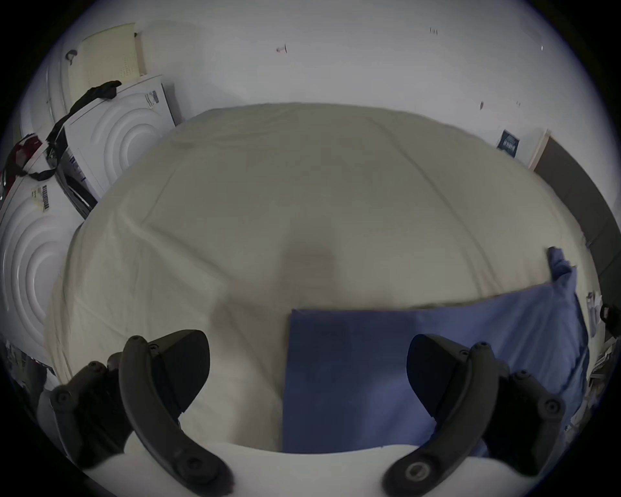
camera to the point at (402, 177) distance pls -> About 24 cm
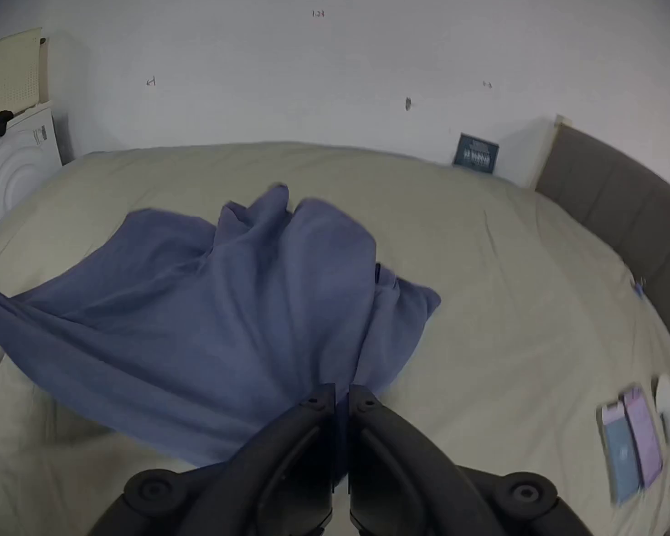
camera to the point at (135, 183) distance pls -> About 46 cm
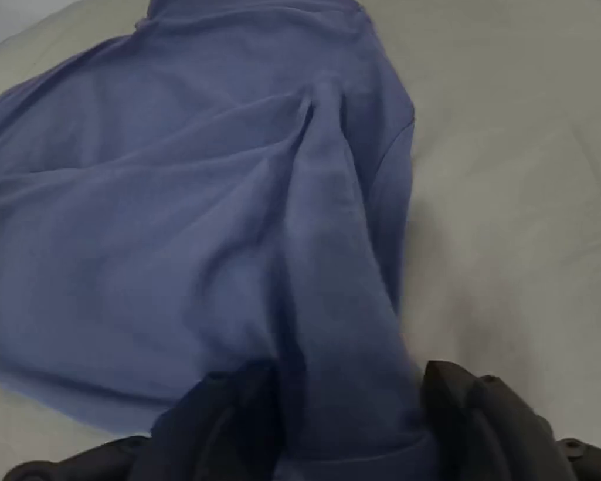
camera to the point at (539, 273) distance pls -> About 11 cm
